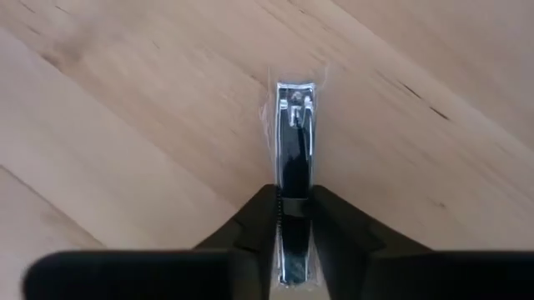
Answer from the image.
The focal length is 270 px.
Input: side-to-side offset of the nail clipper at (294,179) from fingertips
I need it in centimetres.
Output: left: 0.1
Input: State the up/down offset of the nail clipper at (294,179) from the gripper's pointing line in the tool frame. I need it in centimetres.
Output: up: 1.3
